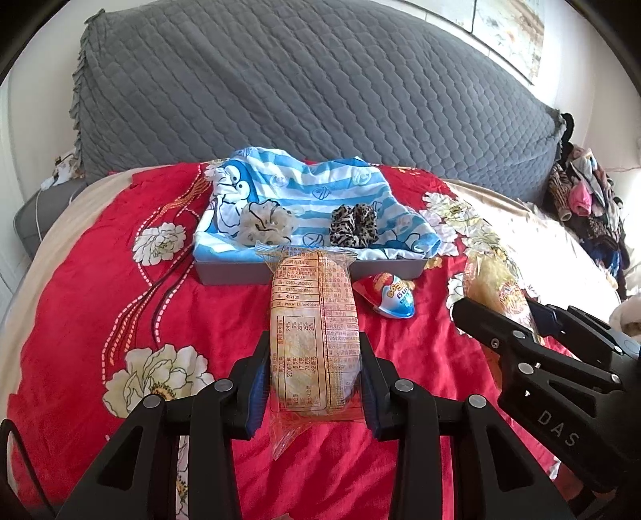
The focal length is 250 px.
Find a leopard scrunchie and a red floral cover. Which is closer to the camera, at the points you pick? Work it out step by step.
Leopard scrunchie: pixel (355, 230), depth ≈ 36.5 cm
Red floral cover: pixel (200, 312), depth ≈ 26.4 cm
Compare the depths: 26.4 < 36.5
Answer: red floral cover
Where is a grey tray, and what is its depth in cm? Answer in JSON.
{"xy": [240, 274], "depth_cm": 28.8}
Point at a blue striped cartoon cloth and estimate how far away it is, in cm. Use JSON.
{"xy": [321, 188], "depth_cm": 43.3}
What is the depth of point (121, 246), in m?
0.290
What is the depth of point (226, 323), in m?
0.260
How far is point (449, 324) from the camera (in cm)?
28.1
